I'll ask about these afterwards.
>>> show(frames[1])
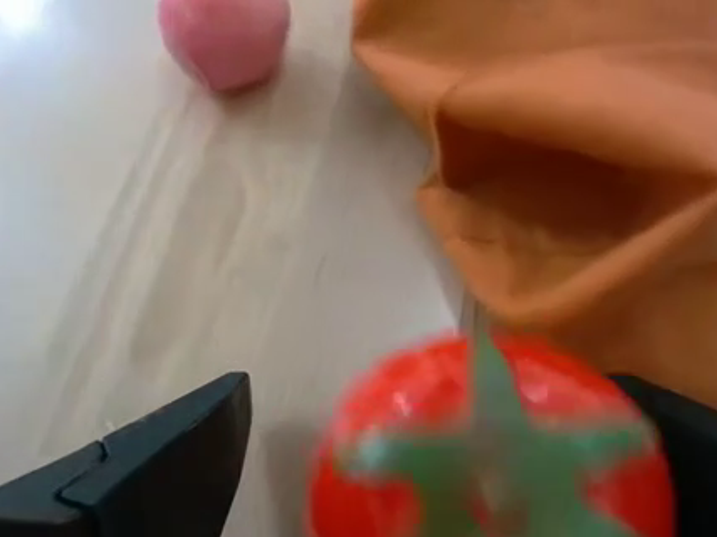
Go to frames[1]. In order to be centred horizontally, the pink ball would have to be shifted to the right.
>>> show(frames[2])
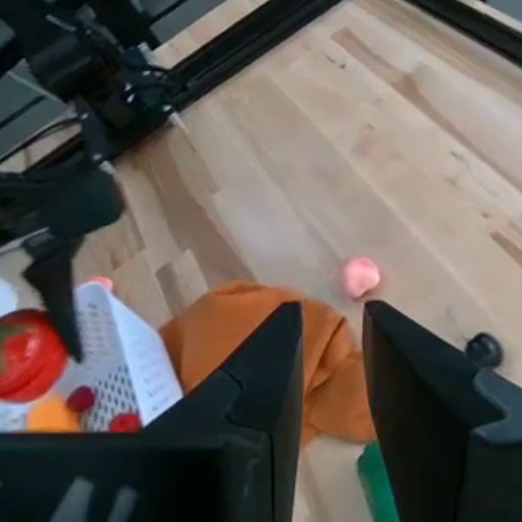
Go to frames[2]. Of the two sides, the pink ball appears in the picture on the right.
